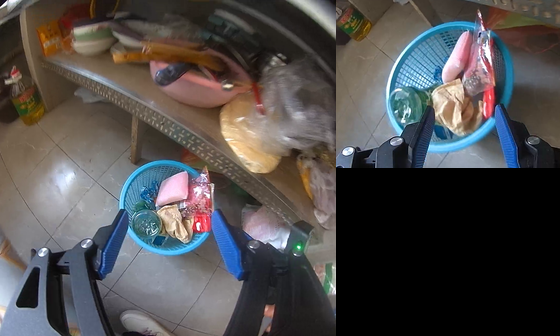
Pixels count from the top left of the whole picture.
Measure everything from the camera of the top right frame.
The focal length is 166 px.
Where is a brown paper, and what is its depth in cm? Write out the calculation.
Position in the image: (453, 104)
Edges: (440, 124), (468, 96)
Size in the image = √((468 - 440)² + (124 - 96)²) = 40 px
Physical size ≈ 6.7 cm
Depth = focal length × physical size / size in the image = 166 × 6.7 / 40 = 27.8 cm
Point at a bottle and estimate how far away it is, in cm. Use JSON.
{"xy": [405, 102], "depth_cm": 27.7}
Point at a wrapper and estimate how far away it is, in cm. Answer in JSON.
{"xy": [482, 60], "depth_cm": 24.8}
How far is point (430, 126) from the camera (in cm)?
10.6
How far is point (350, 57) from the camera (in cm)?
85.3
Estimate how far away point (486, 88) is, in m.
0.239
